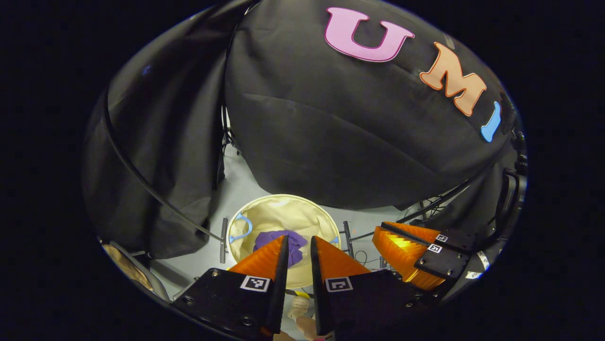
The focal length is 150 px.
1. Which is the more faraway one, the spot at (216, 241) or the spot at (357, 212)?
spot at (357, 212)
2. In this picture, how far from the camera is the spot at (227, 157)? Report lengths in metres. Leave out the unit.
0.810
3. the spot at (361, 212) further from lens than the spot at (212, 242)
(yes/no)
Yes.
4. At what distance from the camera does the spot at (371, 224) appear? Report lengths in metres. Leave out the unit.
0.880
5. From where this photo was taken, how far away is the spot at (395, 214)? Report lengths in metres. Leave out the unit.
0.957
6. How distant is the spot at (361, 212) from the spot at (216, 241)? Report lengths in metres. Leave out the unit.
0.882
